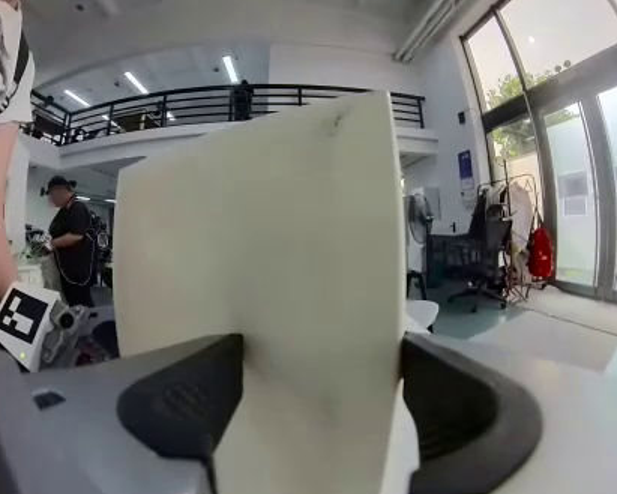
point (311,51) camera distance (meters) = 3.69
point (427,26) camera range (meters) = 2.70
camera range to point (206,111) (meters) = 3.66
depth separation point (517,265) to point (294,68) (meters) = 1.52
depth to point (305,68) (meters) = 3.71
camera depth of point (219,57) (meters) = 4.53
